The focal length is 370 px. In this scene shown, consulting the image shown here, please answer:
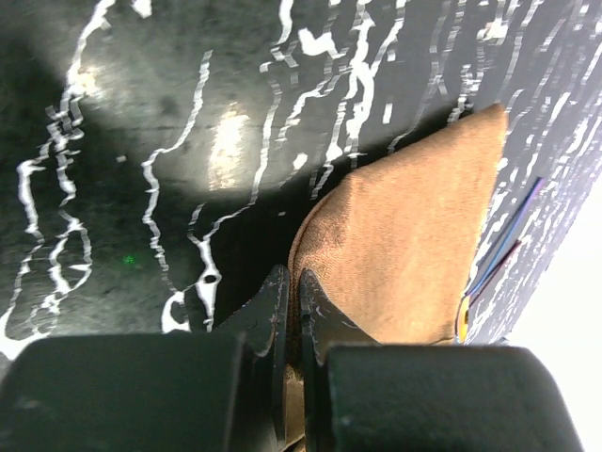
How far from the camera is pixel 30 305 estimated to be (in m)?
0.117

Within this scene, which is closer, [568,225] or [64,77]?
[64,77]

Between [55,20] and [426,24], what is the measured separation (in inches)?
6.27

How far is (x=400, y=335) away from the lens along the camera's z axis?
0.972 feet

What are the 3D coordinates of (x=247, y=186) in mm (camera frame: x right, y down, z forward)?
(-23, -18, 153)

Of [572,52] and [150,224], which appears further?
[572,52]

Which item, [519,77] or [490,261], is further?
[490,261]

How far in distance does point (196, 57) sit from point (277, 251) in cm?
9.5

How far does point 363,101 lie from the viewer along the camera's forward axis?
175 millimetres

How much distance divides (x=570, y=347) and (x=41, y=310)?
2.809ft

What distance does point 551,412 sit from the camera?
3.0 centimetres

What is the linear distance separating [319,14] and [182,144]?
0.238 feet

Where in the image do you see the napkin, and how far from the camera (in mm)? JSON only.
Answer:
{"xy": [415, 245], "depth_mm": 248}

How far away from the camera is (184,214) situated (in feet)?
0.456

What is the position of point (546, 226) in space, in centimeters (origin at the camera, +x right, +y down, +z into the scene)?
(36.2, -0.5, 53.7)

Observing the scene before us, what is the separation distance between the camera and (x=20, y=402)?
3.0 centimetres

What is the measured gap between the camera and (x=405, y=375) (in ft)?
0.105

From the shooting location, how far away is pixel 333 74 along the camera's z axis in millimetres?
156
